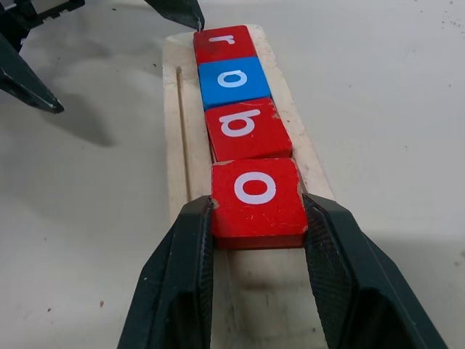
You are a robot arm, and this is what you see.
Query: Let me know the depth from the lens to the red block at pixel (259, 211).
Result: From the lens, the red block at pixel (259, 211) is about 9.1 cm away.
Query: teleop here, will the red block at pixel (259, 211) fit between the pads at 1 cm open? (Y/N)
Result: N
